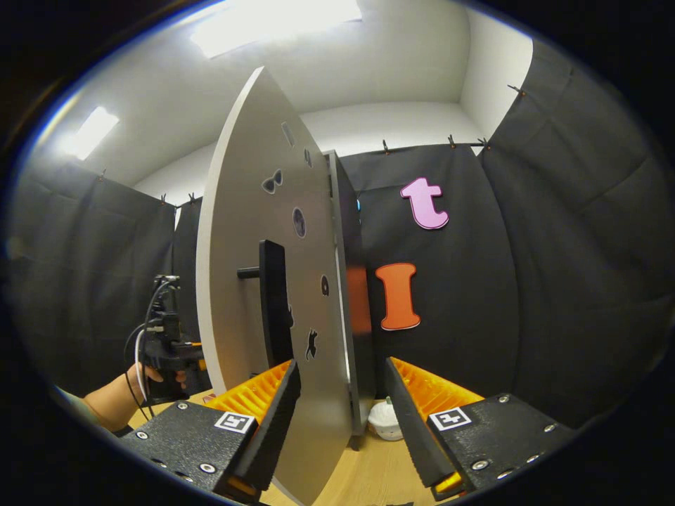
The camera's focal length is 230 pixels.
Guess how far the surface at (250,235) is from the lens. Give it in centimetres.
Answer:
around 16.9 centimetres
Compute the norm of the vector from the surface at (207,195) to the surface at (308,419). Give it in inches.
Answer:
around 10.7 inches
